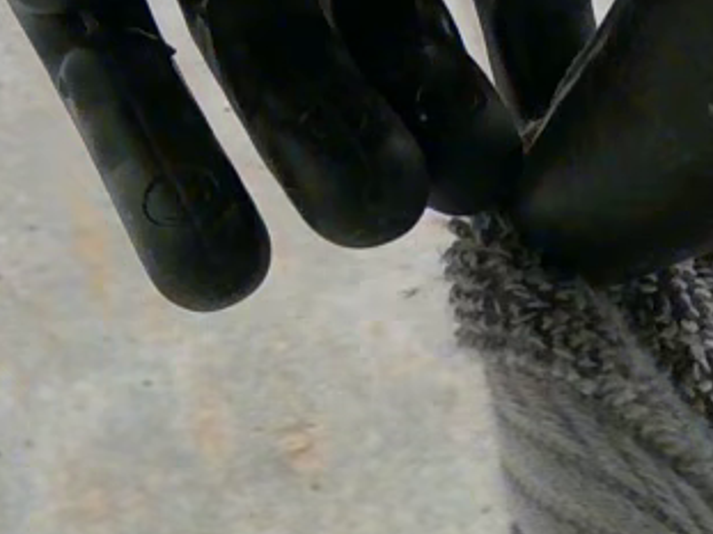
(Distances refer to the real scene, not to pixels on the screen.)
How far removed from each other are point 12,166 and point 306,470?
31.2 cm

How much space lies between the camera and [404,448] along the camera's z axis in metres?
0.656

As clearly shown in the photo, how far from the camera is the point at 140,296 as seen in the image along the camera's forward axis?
0.678 m

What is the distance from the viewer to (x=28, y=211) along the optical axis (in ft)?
2.267

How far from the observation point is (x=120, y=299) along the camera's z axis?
67.7 centimetres

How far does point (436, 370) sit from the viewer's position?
673mm

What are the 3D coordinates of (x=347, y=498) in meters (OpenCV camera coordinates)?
(-0.005, 0.166, 0.644)

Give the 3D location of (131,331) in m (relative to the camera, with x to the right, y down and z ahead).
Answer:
(-0.159, 0.047, 0.671)

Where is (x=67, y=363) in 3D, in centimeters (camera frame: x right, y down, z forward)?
(-20.1, 6.8, 66.2)

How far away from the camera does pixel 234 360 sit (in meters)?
0.668

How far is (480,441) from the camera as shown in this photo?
0.660 metres

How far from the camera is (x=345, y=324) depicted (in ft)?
2.229

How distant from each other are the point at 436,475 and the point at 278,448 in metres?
0.116

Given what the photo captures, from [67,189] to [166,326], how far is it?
12.8 centimetres

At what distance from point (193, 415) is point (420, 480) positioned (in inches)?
6.62

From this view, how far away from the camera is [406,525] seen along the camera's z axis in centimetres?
64.1
